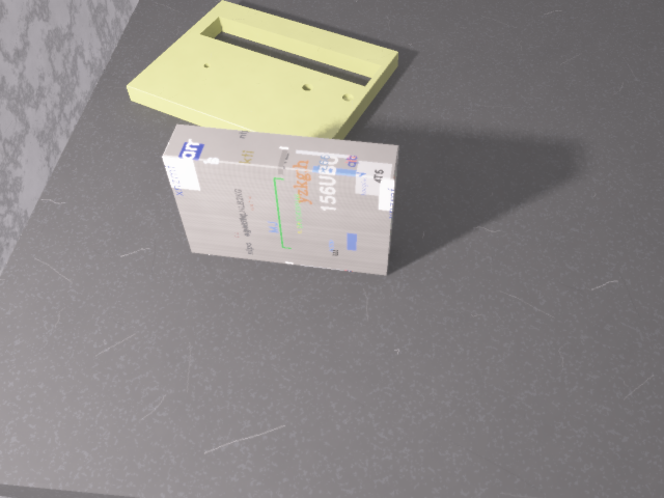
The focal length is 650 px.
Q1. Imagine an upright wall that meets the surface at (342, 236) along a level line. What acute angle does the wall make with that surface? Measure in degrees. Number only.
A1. 0

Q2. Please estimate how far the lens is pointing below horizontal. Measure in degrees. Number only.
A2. 52

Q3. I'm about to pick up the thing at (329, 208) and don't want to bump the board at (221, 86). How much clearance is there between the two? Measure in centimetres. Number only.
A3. 7

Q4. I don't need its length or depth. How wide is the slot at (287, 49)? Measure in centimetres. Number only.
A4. 3

